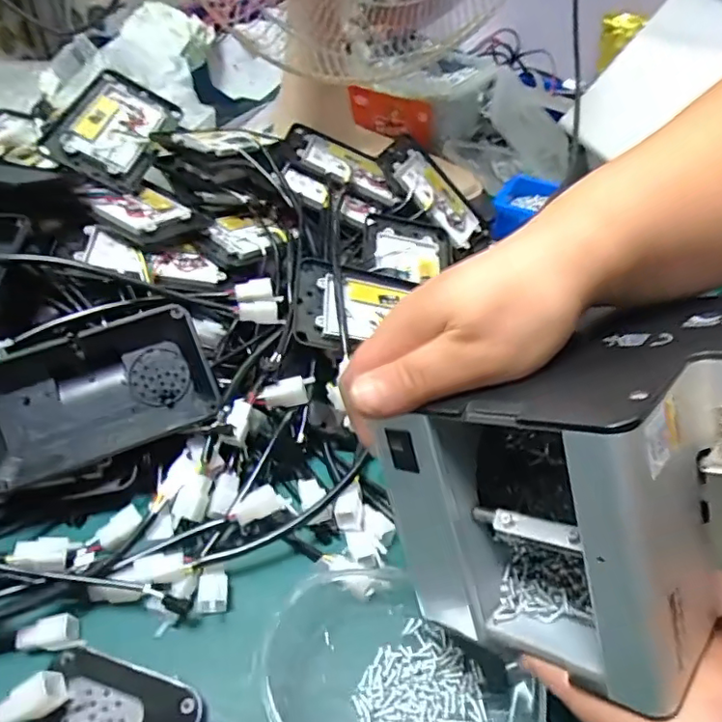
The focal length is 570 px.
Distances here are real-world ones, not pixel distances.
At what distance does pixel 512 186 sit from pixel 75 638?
63.2 centimetres

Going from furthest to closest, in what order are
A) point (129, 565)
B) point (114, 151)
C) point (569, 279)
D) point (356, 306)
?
point (114, 151), point (356, 306), point (129, 565), point (569, 279)

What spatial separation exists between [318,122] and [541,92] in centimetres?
38.0

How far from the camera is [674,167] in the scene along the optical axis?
0.812 feet

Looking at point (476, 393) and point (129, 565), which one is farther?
point (129, 565)

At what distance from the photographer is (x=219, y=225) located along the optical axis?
55.3 cm

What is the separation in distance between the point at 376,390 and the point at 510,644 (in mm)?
138

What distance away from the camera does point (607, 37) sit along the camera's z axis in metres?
0.92

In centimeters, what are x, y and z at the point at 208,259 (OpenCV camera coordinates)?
(-13.7, -9.2, 51.6)

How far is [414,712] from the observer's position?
1.005ft

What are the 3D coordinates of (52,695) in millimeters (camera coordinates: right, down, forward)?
(-153, 166, 284)

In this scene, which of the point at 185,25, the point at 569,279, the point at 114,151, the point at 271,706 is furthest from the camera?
the point at 185,25

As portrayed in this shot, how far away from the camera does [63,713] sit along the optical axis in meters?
0.29

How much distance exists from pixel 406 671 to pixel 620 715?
0.13m

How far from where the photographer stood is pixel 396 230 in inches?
22.18

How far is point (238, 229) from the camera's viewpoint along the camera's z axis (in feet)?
1.84

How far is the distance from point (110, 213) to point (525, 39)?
0.76 m

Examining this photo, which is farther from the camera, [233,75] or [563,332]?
[233,75]

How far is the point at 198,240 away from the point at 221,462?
0.22 meters

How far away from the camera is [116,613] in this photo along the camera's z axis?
35.3 centimetres

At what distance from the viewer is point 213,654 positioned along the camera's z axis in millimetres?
336

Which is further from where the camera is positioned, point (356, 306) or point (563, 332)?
point (356, 306)

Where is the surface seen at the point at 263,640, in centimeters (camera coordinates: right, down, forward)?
(-5.8, 16.7, 34.1)
